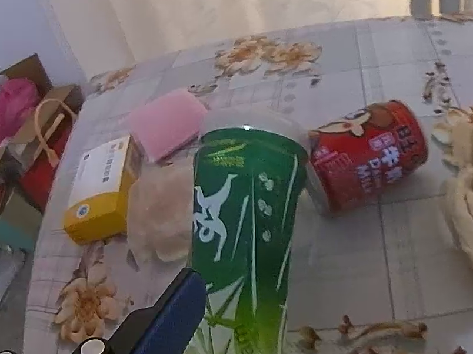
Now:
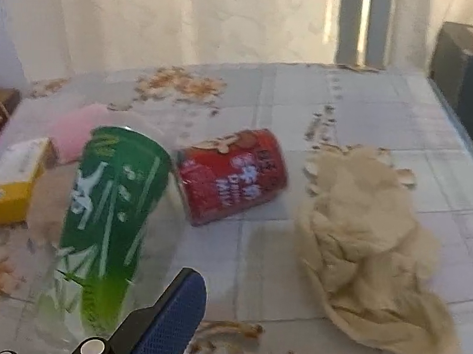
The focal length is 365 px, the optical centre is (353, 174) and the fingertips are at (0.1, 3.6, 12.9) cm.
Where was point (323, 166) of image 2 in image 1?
[457, 134]
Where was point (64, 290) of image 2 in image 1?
[211, 338]
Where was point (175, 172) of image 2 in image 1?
[307, 164]
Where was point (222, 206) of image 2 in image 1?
[362, 194]
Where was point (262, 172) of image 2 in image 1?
[403, 152]
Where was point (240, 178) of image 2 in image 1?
[382, 162]
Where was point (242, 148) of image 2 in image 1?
[379, 127]
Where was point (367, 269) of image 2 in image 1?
out of view
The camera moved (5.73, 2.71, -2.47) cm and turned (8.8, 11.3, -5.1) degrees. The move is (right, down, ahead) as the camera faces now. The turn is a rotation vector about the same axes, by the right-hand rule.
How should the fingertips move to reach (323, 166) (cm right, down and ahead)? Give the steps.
In image 1: (457, 134)
Lens distortion: small
Without the rotation = (457, 134) rotated by (-8.8, -11.3, 5.1) degrees = (383, 197)
Shift in x = 383 - 323 = 60 px
Pixels from centre = 383 - 353 = 30 px
Depth = (focal length × move right - pixels from centre × move ahead) / shift = (365 × 5.73 - 30 × (-2.47)) / 60 = (2091.45 - (-74.1)) / 60 = 2165.55 / 60 = 36.1 cm
Right of the camera = (x - centre x) × depth / focal length = (323 - 353) × 36.1 / 365 = -3.0 cm
Down from the camera = (y - centre y) × depth / focal length = (166 - 174) × 36.1 / 365 = -0.8 cm
From the fingertips = (right, down, depth) - fingertips = (-3.0, -0.8, 36.1) - (0.1, 3.6, 12.9) = (-3.1, -4.4, 23.2) cm
Would closing now pinch that exact spot? no
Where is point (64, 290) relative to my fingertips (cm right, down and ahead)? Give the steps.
In image 1: (211, 338)
Lens distortion: too large to triangulate
Depth by eye ≈ 14.6 cm
Right of the camera ≈ -16.0 cm
Down from the camera ≈ 6.4 cm
From the fingertips = (right, down, depth) - fingertips = (-16.0, 6.4, 14.6) - (0.1, 3.6, 12.9) = (-16.1, 2.8, 1.7) cm
Would closing now pinch that exact spot? no
